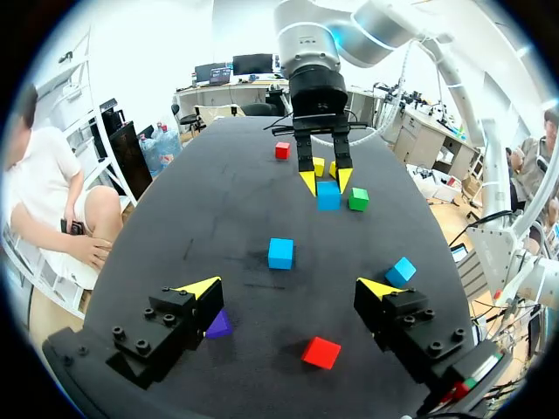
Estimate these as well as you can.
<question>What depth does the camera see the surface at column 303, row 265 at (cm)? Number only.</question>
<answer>25.0</answer>
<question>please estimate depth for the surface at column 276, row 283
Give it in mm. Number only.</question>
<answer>230</answer>
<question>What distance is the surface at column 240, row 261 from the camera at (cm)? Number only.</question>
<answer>24.9</answer>
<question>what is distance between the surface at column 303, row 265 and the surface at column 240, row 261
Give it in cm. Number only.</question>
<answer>8.9</answer>
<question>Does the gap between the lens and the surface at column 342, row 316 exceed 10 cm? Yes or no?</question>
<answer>Yes.</answer>
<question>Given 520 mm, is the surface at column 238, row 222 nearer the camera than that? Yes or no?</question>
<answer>Yes.</answer>
